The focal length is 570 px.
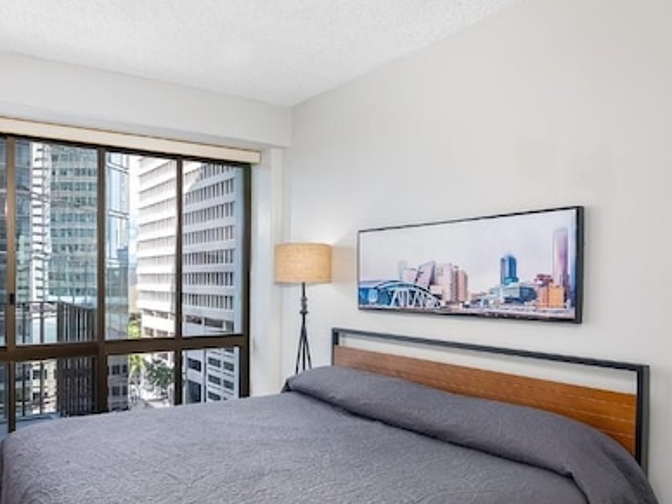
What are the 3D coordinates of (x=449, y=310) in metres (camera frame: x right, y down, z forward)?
(0.57, 0.31, 3.05)

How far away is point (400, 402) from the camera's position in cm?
269

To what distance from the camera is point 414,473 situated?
6.57ft

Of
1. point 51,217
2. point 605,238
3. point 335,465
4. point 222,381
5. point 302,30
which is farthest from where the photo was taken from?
point 222,381

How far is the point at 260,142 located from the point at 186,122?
62 cm

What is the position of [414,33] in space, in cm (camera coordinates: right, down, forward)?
(39, -114, 317)

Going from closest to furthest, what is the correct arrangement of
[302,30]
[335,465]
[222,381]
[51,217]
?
[335,465] < [302,30] < [51,217] < [222,381]

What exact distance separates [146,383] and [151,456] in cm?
215

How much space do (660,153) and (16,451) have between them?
9.16 feet

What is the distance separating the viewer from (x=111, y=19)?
2852 millimetres

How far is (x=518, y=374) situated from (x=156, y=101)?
272 centimetres

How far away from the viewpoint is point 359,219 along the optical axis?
12.2 ft

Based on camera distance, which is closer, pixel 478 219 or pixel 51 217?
pixel 478 219

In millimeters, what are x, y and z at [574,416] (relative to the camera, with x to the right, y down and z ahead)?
(979, 691, 2481)

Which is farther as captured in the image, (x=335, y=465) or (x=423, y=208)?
(x=423, y=208)

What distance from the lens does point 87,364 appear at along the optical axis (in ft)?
12.3

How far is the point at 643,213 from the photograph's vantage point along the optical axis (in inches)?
94.6

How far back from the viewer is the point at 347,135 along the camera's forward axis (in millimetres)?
3841

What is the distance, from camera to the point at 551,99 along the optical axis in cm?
274

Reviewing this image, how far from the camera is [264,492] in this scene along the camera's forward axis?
178 centimetres

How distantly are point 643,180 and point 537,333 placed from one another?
0.75 meters

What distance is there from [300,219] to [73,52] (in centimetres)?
184

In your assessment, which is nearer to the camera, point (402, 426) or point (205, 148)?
point (402, 426)
